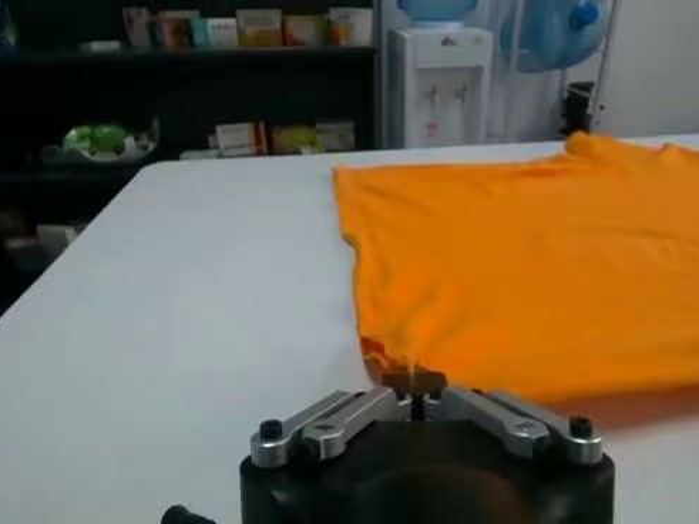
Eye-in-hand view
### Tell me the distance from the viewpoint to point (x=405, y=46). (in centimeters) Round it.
148

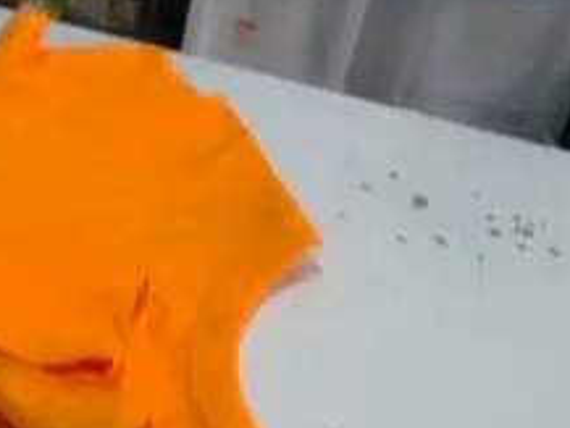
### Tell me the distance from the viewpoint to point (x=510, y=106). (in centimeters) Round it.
198

